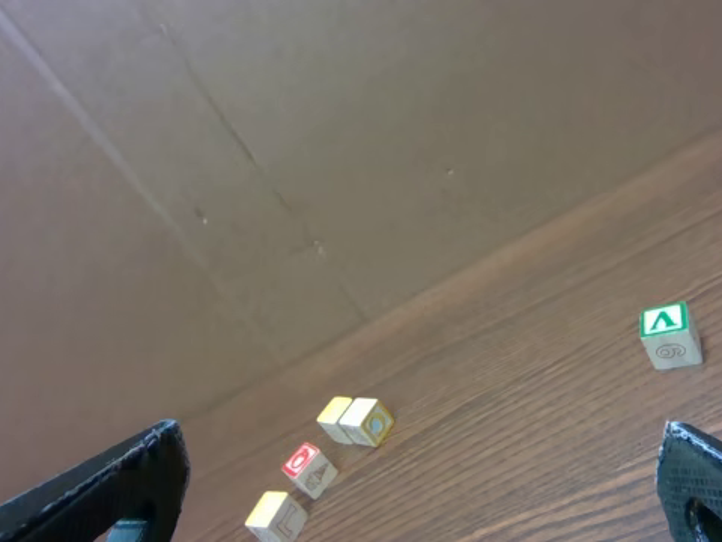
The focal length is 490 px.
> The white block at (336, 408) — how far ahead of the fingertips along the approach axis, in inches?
Roughly 11.4 in.
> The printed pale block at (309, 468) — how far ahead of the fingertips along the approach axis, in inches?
Roughly 9.1 in.
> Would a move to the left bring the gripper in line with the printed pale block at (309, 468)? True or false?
true
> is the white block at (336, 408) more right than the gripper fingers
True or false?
false
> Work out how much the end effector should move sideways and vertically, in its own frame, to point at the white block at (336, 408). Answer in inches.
Left: 3.2 in, then down: 9.4 in.
